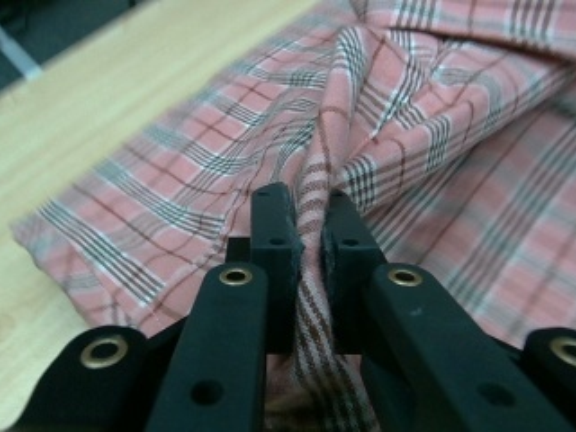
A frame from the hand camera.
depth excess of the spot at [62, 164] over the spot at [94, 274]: 6.6cm
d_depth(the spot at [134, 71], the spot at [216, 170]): 7.4cm
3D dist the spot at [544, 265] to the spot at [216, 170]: 16.7cm
